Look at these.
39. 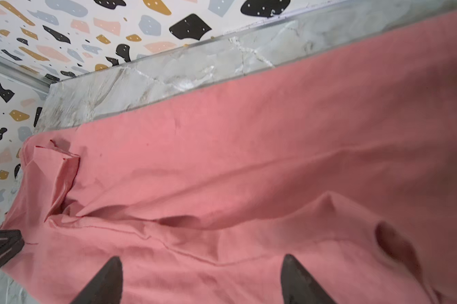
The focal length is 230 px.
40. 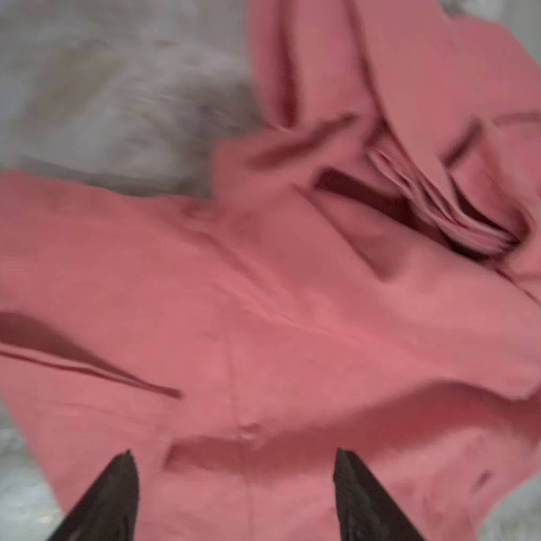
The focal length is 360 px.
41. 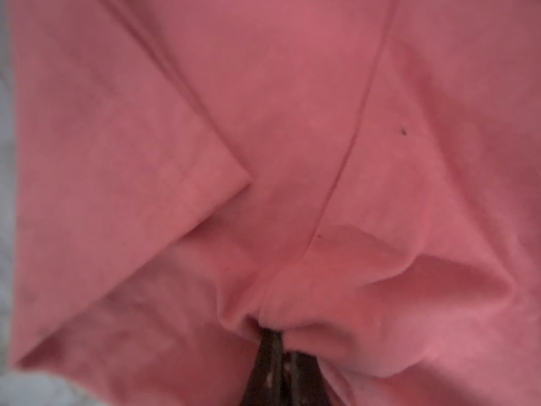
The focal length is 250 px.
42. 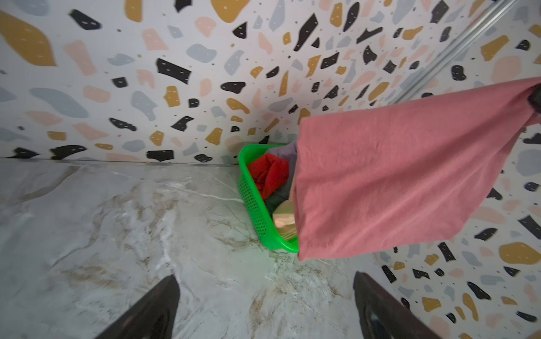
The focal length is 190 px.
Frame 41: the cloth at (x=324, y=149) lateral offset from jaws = right: 1.3 cm
